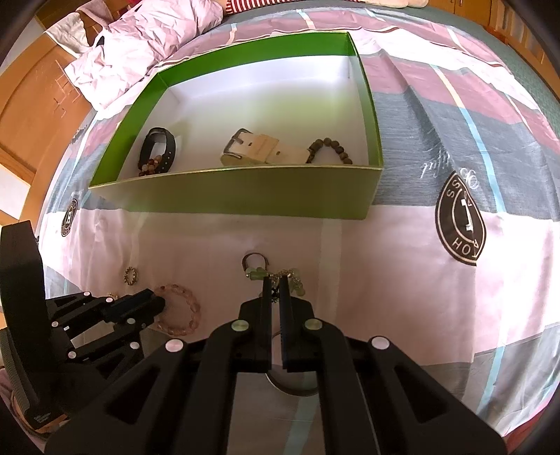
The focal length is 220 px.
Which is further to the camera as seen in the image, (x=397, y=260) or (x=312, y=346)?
(x=397, y=260)

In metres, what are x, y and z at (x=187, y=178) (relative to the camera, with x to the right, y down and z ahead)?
(-0.058, -0.033, 0.131)

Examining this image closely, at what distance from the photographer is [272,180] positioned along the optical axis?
0.402 feet

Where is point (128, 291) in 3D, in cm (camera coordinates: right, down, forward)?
(-16.4, 7.0, 19.1)

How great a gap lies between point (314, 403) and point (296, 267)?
0.111m

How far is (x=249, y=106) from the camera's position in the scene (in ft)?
0.770

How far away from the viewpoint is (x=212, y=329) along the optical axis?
159 mm

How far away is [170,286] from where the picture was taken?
181 millimetres

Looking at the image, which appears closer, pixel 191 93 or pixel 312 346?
pixel 312 346

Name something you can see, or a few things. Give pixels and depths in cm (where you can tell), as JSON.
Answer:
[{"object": "green box", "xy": [245, 201], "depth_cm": 15.8}, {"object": "bedsheet", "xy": [403, 245], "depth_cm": 14.6}, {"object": "buckled strap", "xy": [259, 149], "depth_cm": 13.3}, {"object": "black band", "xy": [159, 145]}]

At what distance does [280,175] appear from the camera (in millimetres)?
116

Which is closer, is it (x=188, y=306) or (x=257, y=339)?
(x=257, y=339)

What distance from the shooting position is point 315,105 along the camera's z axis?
0.212 m

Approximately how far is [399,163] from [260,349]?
185mm

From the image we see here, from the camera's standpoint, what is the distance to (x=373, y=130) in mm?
110

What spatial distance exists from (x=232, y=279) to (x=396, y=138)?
0.663 feet

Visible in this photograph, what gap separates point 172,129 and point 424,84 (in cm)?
36.3

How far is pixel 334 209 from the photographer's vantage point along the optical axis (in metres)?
0.150
